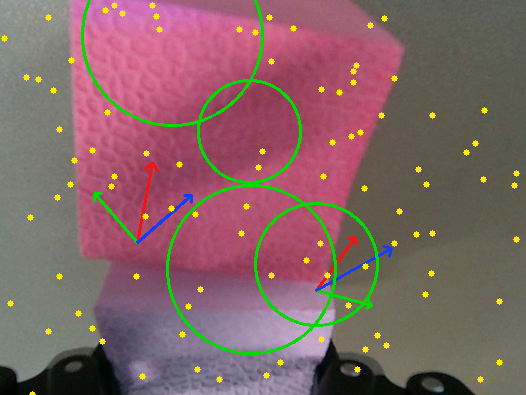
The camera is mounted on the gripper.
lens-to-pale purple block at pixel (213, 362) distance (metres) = 0.122
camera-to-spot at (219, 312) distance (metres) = 0.112
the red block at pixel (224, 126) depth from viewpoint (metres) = 0.085
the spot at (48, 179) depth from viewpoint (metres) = 0.156
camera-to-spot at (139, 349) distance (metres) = 0.118
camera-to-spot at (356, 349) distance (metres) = 0.217
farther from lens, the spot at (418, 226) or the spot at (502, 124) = spot at (418, 226)
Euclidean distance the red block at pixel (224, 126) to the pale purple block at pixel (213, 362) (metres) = 0.071
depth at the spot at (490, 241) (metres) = 0.182
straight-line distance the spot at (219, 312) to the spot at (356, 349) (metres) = 0.128
